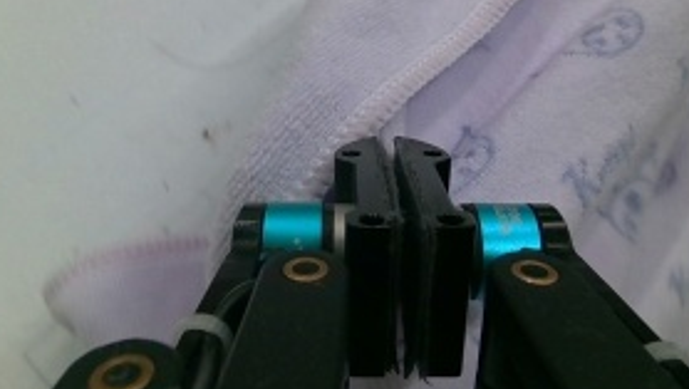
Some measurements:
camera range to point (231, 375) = 5.6 cm
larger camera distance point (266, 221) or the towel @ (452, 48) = The towel @ (452, 48)
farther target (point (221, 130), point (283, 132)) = Point (221, 130)
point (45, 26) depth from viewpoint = 23.1 cm
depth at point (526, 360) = 6.4 cm
